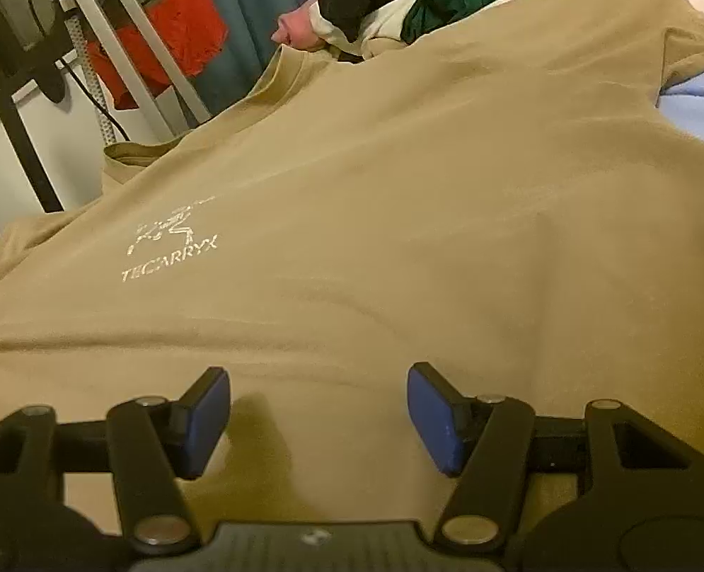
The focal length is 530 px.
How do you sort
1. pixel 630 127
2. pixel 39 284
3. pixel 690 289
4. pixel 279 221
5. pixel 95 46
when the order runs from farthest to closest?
pixel 95 46 > pixel 39 284 > pixel 279 221 > pixel 630 127 > pixel 690 289

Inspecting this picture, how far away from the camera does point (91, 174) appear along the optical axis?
4.789ft

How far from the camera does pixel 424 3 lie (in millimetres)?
850

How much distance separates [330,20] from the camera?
0.918 meters

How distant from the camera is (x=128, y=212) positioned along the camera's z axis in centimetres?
32.5

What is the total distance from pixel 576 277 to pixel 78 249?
0.299 metres

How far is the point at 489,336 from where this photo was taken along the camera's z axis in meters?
0.157

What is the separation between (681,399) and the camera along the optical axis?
118 millimetres

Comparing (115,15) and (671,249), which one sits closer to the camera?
(671,249)

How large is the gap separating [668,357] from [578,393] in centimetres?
2.8

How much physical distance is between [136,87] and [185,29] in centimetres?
19.9

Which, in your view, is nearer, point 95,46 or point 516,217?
point 516,217

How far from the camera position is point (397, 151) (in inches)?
9.77

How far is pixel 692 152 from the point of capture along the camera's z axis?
0.163m

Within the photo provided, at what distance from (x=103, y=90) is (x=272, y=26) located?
52.1 centimetres

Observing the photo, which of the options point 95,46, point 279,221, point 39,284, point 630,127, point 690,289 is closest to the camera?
point 690,289

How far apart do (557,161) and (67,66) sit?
1504mm

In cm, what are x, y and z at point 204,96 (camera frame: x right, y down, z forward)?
(-36.6, -47.3, 122.9)

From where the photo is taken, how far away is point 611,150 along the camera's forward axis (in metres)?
0.191

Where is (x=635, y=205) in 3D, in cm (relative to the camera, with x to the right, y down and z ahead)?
(10.1, -2.7, 16.8)

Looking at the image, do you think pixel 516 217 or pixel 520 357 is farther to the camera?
pixel 516 217

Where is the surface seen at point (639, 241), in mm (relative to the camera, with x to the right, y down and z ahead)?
(96, -13, 157)

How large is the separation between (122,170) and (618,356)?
16.16 inches
